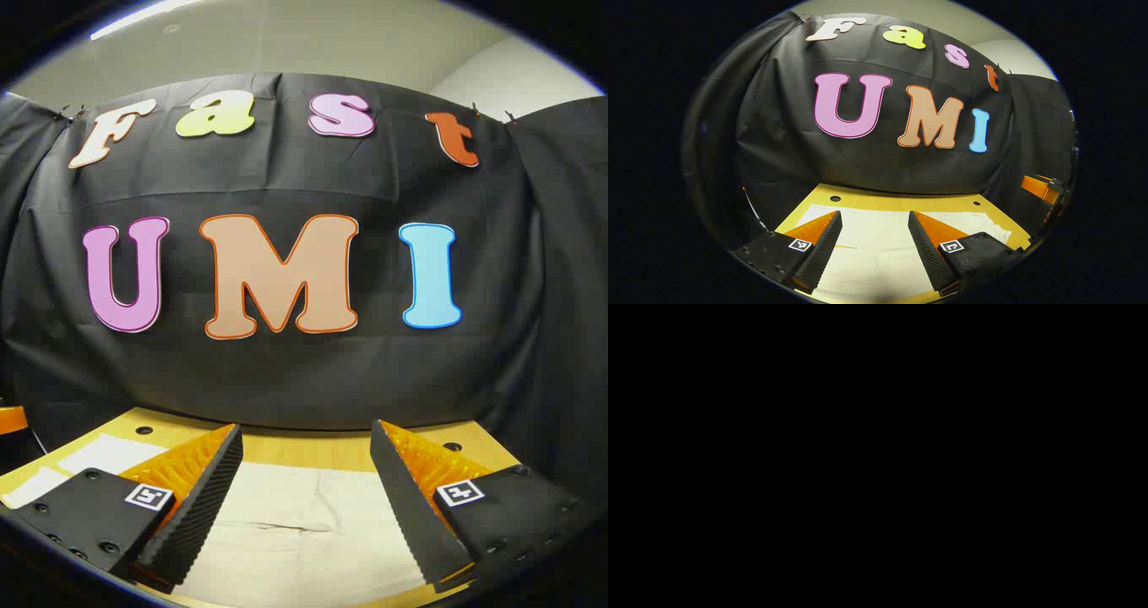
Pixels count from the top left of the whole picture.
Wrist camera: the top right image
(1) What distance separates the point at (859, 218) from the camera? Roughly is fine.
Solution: The depth is 477 millimeters.
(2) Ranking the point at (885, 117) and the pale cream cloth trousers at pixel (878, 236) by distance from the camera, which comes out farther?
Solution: The point at (885, 117) is further.
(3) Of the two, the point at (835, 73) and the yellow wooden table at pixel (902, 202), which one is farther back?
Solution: The yellow wooden table at pixel (902, 202) is the farther one.
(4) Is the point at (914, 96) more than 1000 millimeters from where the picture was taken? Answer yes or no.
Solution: No.
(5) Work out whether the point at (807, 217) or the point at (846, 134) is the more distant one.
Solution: I'd go with the point at (846, 134).
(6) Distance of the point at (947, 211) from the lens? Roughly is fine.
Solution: I'd estimate 561 millimeters.
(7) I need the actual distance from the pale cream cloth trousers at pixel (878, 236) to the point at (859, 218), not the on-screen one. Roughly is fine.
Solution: Approximately 120 millimeters.
